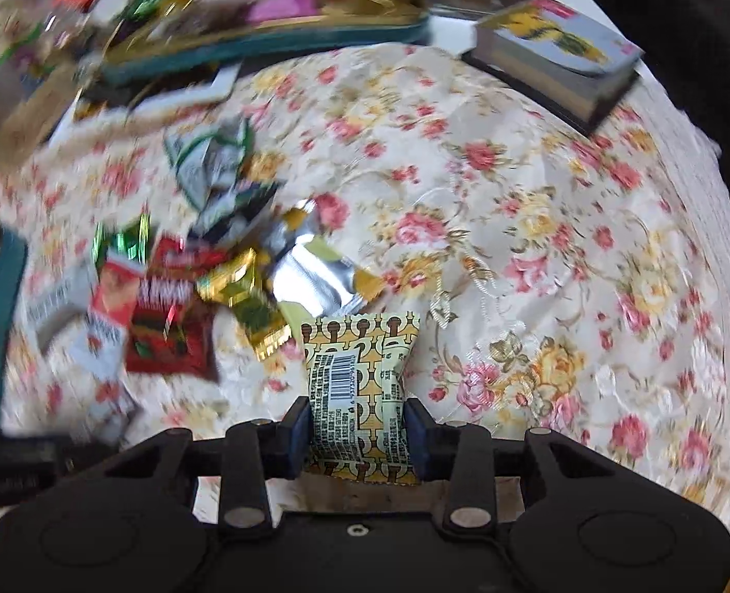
Given the point at (325,431) and the thick book near (558,62), the farther one from the lens is the thick book near (558,62).
Given the point at (591,190) and the point at (400,456), the farther one from the lens is the point at (591,190).
Given the point at (311,249) and the point at (382,374), the farther one from the lens is the point at (311,249).
Looking through the camera, the point at (598,178) is about 21.6 cm away.
